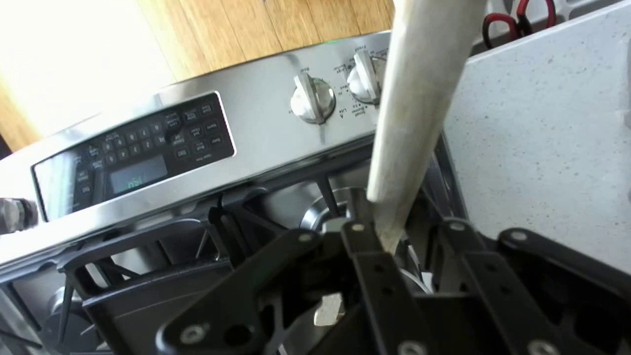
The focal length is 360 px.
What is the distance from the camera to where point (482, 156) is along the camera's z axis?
0.447 metres

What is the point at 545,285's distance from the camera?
113mm

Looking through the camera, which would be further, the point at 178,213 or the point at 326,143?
the point at 178,213

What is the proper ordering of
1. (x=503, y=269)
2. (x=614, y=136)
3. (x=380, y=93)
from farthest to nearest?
(x=614, y=136) → (x=380, y=93) → (x=503, y=269)

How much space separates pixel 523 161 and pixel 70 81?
64.2 cm

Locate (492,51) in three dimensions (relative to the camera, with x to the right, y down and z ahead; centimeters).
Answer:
(20.2, -14.4, 41.5)

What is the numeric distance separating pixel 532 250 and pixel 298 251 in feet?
0.243

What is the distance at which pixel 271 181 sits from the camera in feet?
1.449

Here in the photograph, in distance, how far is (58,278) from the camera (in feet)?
1.801

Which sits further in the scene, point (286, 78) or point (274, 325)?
point (286, 78)

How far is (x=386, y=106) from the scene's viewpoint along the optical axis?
118mm

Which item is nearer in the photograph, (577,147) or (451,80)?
(451,80)

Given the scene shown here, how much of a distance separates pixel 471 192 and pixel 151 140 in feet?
1.364

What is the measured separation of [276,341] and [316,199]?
363mm

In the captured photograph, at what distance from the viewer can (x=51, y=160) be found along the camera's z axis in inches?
19.53

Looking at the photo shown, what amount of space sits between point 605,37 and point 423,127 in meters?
0.415

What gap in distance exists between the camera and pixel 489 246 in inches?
4.77

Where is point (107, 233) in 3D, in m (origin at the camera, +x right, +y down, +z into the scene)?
(-0.272, 0.073, 0.478)

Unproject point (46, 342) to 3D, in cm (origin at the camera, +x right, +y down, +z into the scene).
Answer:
(-41.7, 25.7, 56.7)

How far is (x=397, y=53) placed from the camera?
0.339ft

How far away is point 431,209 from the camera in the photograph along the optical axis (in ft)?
0.494

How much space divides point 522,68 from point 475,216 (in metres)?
0.187

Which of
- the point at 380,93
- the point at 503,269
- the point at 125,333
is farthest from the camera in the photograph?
the point at 125,333
